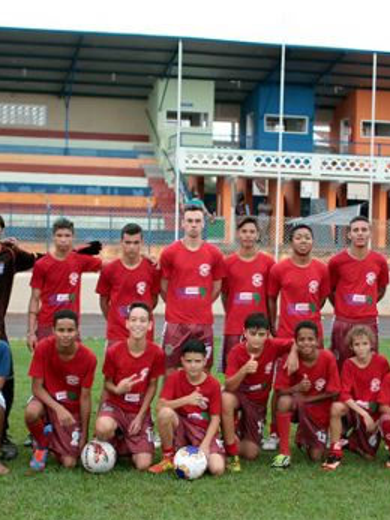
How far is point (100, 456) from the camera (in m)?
6.445
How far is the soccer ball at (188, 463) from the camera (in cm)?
628.5
